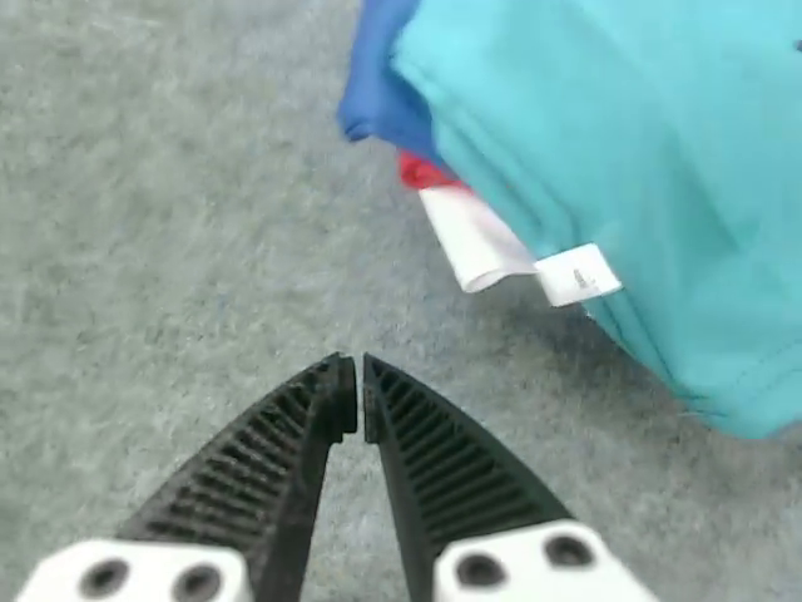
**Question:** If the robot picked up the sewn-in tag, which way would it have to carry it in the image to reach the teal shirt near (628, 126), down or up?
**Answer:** up

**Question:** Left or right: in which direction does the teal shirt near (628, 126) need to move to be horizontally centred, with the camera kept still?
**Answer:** left

